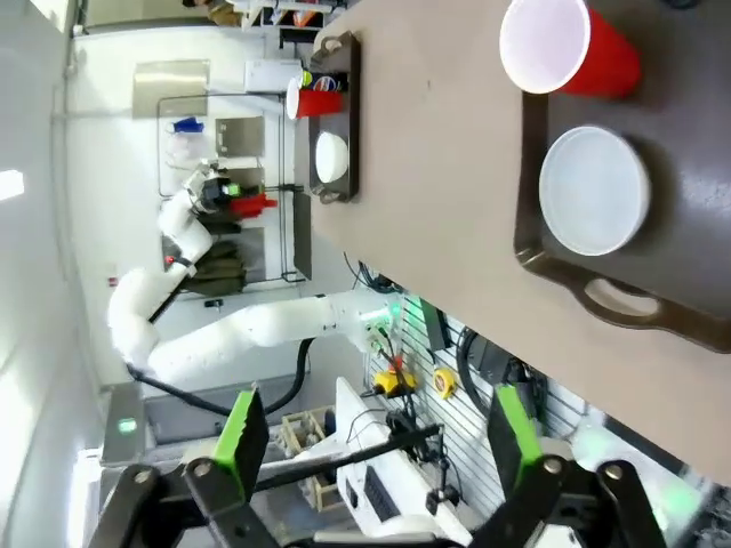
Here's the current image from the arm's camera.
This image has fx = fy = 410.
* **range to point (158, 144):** 3.36 meters
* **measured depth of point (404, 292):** 1.05 meters
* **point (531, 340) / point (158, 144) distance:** 3.83 meters
